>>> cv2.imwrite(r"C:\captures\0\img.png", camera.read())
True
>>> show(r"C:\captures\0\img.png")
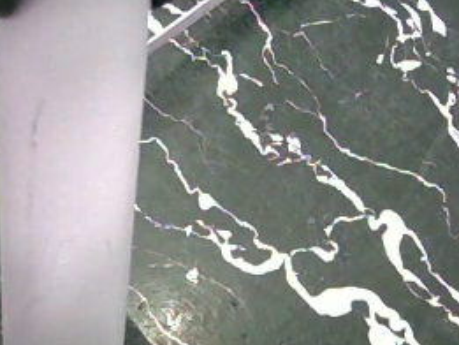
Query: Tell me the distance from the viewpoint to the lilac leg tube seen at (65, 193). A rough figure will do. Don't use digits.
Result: Seven centimetres.
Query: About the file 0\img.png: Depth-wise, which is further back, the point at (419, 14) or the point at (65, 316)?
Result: The point at (419, 14).
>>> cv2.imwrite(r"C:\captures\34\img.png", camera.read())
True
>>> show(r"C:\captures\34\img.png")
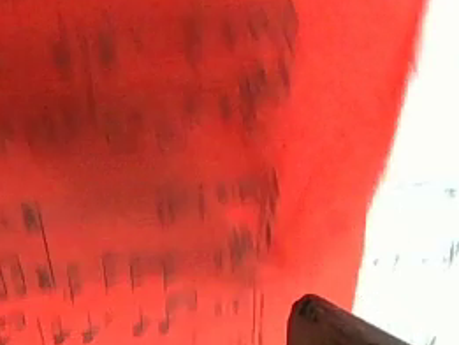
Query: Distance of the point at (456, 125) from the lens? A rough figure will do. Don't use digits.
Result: Fourteen centimetres.
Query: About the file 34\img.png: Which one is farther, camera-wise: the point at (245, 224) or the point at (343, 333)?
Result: The point at (245, 224).
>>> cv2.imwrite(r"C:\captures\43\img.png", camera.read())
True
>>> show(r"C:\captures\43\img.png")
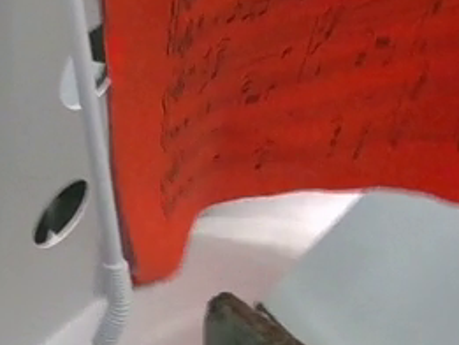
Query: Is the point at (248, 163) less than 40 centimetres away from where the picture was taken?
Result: Yes.
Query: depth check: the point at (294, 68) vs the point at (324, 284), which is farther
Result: The point at (324, 284).
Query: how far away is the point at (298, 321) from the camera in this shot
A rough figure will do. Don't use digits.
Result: Ninety-five centimetres.
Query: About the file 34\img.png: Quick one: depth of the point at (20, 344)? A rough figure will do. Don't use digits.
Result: Sixteen centimetres.
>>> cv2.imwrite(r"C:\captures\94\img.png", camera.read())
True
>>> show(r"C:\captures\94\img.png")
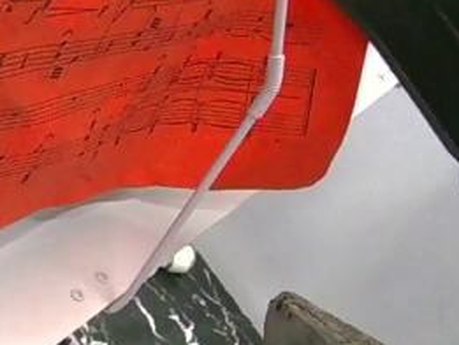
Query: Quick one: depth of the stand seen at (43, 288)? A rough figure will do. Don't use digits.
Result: Twenty-four centimetres.
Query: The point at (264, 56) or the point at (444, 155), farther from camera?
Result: The point at (444, 155).
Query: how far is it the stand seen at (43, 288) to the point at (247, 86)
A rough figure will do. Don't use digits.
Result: Ten centimetres.
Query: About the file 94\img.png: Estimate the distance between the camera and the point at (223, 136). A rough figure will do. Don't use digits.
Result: Twenty-eight centimetres.
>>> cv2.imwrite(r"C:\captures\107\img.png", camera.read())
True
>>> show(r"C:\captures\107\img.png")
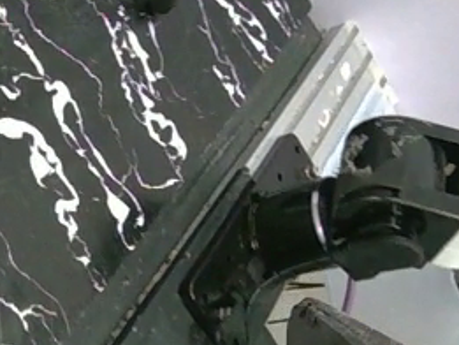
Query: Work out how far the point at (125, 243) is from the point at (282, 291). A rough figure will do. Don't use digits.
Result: Sixteen centimetres.
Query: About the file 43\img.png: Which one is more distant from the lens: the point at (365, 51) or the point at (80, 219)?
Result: The point at (365, 51).
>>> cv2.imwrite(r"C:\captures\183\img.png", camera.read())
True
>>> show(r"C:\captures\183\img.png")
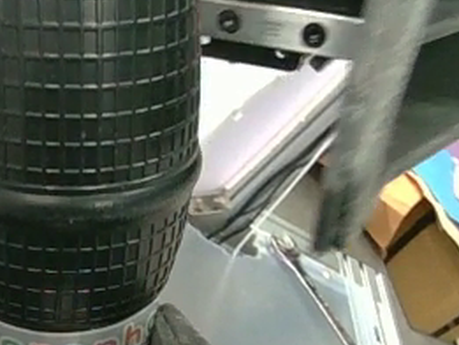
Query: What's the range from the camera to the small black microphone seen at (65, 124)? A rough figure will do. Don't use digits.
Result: Ten centimetres.
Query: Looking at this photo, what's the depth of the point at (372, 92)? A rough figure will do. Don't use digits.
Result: Eleven centimetres.
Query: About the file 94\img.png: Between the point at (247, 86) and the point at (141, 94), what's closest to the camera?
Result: The point at (141, 94).
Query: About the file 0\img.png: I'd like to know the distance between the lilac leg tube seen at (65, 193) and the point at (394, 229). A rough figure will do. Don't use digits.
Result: Thirty-one centimetres.
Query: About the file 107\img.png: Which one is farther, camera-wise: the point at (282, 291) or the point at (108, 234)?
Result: The point at (282, 291).
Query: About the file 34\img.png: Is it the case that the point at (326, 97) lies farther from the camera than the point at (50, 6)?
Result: Yes.
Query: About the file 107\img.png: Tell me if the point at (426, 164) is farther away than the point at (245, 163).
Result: No.
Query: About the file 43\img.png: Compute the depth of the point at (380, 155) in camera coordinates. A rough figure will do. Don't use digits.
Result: Twenty-five centimetres.
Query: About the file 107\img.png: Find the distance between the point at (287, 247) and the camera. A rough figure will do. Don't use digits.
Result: Fifty-three centimetres.
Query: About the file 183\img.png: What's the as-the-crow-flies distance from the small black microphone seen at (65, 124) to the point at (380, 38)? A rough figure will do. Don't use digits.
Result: Five centimetres.
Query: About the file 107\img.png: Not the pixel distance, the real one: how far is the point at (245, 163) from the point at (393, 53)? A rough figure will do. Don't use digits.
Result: Twenty-six centimetres.
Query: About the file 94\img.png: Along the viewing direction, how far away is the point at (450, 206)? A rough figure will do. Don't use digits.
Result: Eighty-four centimetres.
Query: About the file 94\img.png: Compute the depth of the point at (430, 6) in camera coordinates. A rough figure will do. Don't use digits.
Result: Twenty-seven centimetres.
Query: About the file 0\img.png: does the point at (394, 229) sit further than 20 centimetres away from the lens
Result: Yes.
